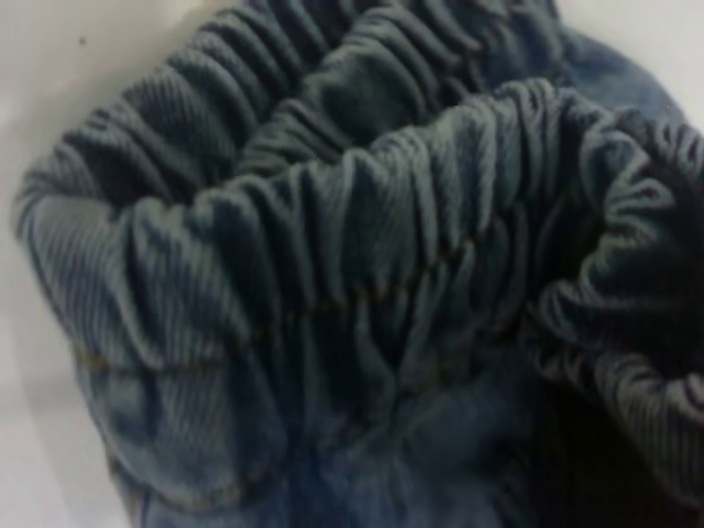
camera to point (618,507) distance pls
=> 8.9 cm
